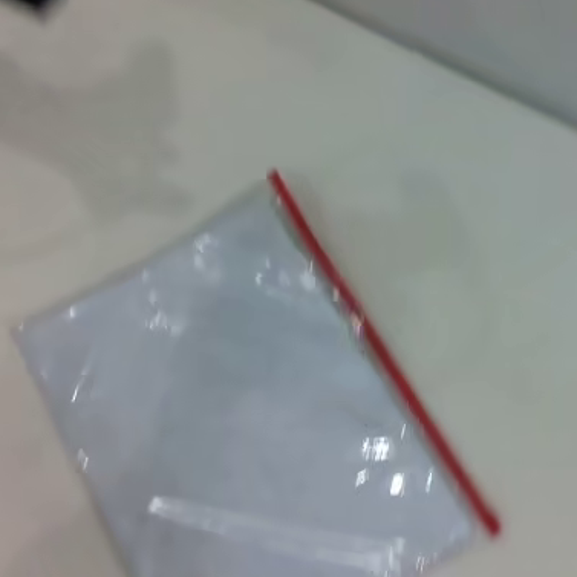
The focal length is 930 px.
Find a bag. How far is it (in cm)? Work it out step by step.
Location: (247, 410)
Edges: (102, 521), (388, 352)
Size in the image = √((388 - 102)² + (521 - 352)²) = 332 px
True size ≈ 23.1 cm
Depth = focal length · true size / size in the image = 930 · 23.1 / 332 = 64.7 cm
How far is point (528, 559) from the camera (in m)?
0.633
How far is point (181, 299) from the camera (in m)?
0.708
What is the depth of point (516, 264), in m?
0.717
